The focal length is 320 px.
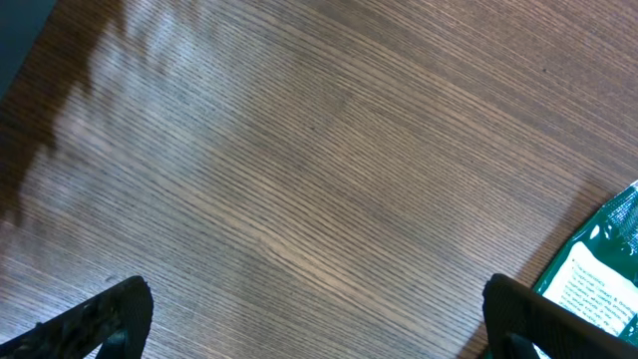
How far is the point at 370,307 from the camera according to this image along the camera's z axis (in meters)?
0.182

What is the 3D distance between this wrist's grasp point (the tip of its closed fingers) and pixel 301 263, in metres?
0.085

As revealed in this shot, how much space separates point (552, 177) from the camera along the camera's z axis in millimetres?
191

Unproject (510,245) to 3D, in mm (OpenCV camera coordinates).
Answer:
(113, 38, 188)

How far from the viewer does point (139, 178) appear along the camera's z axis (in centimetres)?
17.2

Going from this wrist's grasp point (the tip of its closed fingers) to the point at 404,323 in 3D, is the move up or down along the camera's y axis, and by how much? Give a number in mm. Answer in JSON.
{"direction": "down", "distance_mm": 48}

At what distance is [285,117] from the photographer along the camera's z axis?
7.00 inches

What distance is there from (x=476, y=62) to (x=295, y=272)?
0.159 m

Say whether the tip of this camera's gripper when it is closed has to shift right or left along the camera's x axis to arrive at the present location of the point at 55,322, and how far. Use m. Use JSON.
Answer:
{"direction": "left", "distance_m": 0.052}

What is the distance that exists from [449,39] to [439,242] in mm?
117

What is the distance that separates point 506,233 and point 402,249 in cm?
6.4

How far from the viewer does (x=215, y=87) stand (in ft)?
0.573

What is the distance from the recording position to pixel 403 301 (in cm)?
18.4

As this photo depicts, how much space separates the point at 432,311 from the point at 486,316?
98 mm

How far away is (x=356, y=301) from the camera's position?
0.595 ft

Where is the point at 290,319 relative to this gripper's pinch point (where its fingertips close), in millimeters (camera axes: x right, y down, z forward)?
(-15, 43, 83)

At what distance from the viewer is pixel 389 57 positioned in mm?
182

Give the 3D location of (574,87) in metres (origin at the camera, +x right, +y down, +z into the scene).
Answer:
(0.153, -0.056, 0.192)

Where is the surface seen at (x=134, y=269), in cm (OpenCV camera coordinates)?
(-9.9, 4.8, 17.2)

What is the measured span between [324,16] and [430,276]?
158 millimetres

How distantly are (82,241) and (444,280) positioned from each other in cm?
19.9

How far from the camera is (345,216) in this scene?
181 millimetres
